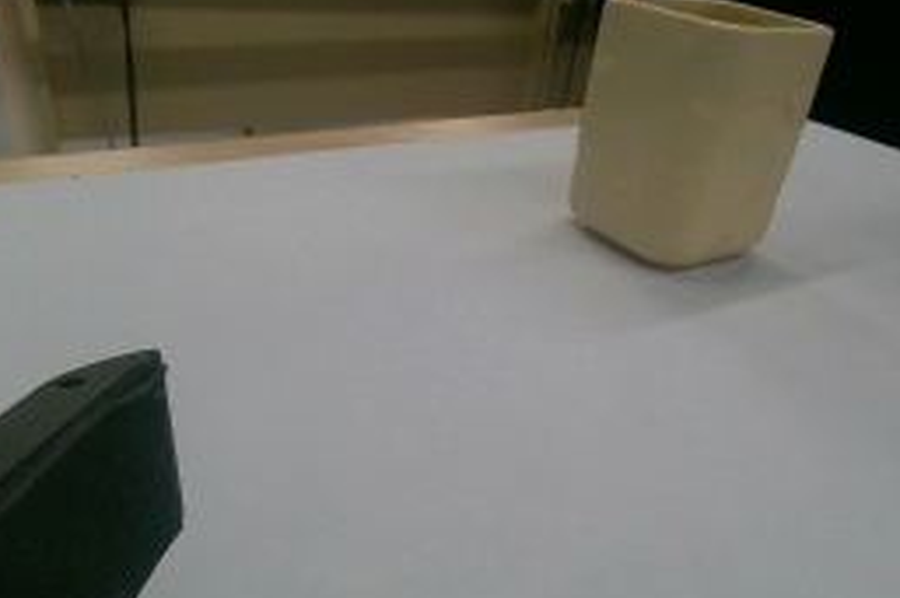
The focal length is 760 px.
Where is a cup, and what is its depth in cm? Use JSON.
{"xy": [705, 64], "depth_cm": 31.5}
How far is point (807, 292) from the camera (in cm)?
36.7
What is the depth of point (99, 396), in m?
0.078
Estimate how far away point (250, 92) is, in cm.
159.2
